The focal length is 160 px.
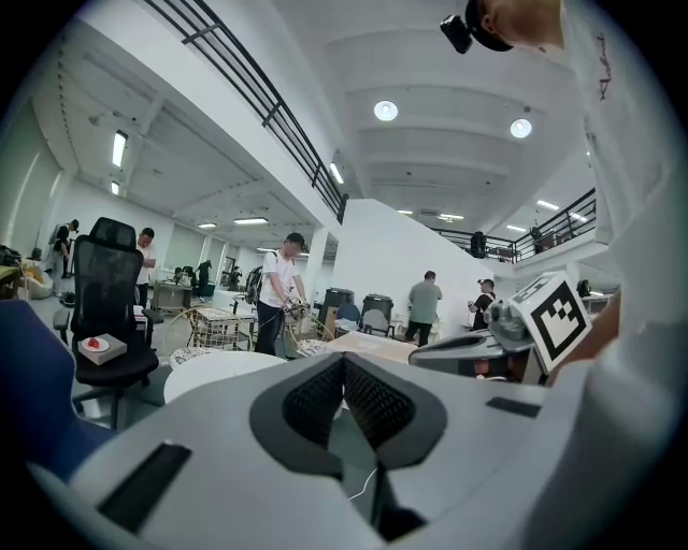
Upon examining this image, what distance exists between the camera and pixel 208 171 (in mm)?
2031

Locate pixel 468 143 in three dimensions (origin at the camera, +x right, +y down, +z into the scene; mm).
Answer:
(3790, -4041, 3412)

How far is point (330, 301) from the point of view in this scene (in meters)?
3.28

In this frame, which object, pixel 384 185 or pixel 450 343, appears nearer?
pixel 450 343

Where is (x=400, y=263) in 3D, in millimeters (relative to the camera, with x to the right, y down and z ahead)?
(1330, -268, 3720)

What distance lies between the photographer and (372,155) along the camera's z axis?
4952mm

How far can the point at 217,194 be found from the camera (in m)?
2.78

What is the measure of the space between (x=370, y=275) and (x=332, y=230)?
139.7 cm

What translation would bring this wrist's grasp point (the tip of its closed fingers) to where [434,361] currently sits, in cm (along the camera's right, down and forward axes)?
(9.1, 4.1, 4.2)

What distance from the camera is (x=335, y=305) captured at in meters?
3.23

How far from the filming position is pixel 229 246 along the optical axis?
16.707 ft

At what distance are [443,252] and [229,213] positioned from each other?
5624mm

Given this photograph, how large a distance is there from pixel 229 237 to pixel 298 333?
174.17 inches

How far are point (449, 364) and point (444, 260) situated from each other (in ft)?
13.31

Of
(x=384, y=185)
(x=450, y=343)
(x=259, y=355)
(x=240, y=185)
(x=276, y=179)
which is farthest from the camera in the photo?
(x=384, y=185)

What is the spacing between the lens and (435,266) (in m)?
3.50

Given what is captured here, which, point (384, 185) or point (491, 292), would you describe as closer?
point (491, 292)

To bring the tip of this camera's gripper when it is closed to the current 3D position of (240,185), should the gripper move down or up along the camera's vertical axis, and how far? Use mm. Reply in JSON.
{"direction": "up", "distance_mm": 1729}

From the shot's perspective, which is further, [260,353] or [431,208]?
[431,208]

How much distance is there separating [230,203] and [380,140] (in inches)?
188.95

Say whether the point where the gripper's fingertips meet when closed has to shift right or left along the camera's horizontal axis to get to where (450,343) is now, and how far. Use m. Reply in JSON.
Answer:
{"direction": "right", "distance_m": 0.136}

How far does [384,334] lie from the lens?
2427 mm

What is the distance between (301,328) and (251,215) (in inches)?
124.82

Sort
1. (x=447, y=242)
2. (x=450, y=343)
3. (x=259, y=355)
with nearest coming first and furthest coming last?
1. (x=450, y=343)
2. (x=259, y=355)
3. (x=447, y=242)

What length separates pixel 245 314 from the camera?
1921 mm

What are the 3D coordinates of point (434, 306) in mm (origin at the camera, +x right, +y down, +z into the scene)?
(1815, 637, 2981)

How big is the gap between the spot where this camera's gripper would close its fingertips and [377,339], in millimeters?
1388
